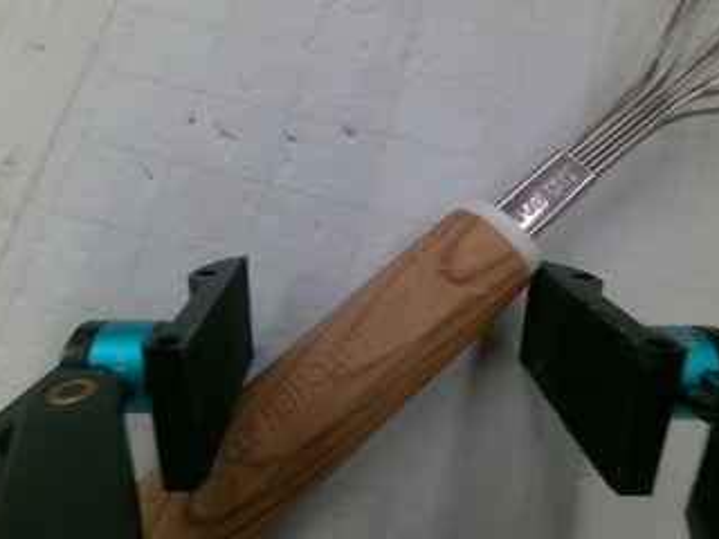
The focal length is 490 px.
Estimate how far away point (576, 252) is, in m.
0.115
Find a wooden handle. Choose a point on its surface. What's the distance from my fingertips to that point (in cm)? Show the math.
Where the fingertips would meet: pixel (383, 301), depth ≈ 11.4 cm
Wooden handle: pixel (322, 398), depth ≈ 8.7 cm
Ahead = object depth − fingertip depth = 8.7 − 11.4 = -2.7 cm
Right of the fingertips ≈ -1.3 cm
Down from the fingertips ≈ 1.6 cm
Total distance = √(ahead² + right² + down²) = √((-2.7)² + (-1.3)² + 1.6²) = 3.4 cm
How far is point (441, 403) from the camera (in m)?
0.106
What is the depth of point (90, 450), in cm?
5.2
